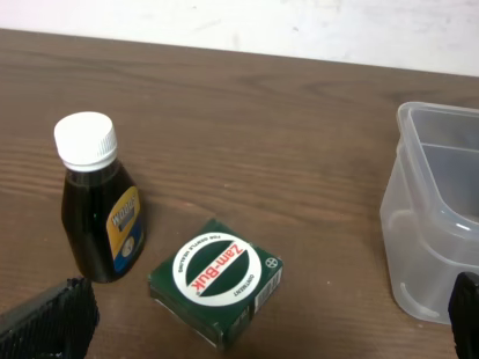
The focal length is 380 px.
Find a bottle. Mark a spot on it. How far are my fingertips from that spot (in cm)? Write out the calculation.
Where the fingertips would meet: at (260, 296), depth ≈ 9.5 cm
Bottle: at (101, 204), depth ≈ 21.5 cm
Forward = object depth - fingertip depth = 21.5 - 9.5 = 12.0 cm
Right of the fingertips ≈ -9.3 cm
Down from the fingertips ≈ -1.0 cm
Straight-line distance = sqrt(forward^2 + right^2 + down^2) = sqrt(12.0^2 + (-9.3)^2 + (-1.0)^2) = 15.2 cm
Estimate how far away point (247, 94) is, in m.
0.482
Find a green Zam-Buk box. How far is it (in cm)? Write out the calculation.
Location: (213, 283)
Edges: (183, 320), (244, 241)
Apparent size = sqrt((244 - 183)^2 + (320 - 241)^2) = 100 px
Real size ≈ 6.2 cm
Depth = focal length * real size / apparent size = 380 * 6.2 / 100 = 23.6 cm
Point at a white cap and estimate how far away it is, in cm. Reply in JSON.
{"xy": [82, 131], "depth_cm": 20.1}
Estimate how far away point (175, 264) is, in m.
0.239
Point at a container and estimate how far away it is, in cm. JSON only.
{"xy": [468, 149], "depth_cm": 30.5}
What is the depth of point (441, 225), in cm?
19.4
